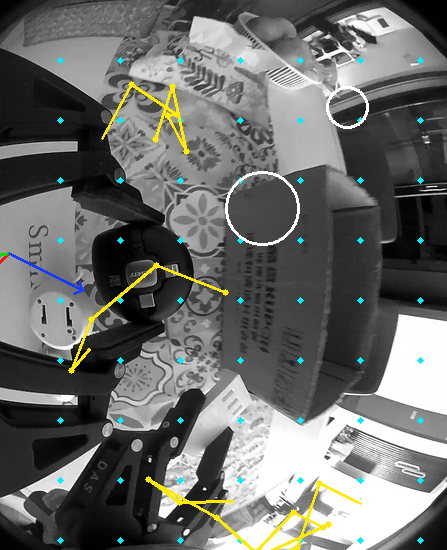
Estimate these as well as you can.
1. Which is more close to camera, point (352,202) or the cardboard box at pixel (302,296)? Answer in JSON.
{"estimate": "cardboard box at pixel (302,296)"}
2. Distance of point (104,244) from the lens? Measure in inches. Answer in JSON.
{"estimate_in": 3.9}
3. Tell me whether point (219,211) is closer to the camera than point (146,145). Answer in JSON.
{"estimate": false}
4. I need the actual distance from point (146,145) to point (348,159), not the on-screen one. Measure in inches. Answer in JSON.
{"estimate_in": 23.0}
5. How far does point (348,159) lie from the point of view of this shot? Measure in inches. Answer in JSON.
{"estimate_in": 18.6}
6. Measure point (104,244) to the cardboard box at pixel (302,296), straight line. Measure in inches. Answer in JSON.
{"estimate_in": 5.7}
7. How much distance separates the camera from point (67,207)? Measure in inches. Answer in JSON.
{"estimate_in": 6.9}
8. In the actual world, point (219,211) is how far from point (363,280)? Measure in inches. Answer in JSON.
{"estimate_in": 8.3}
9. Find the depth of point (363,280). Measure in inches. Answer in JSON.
{"estimate_in": 8.9}
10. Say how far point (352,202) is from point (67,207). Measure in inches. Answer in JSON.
{"estimate_in": 13.0}
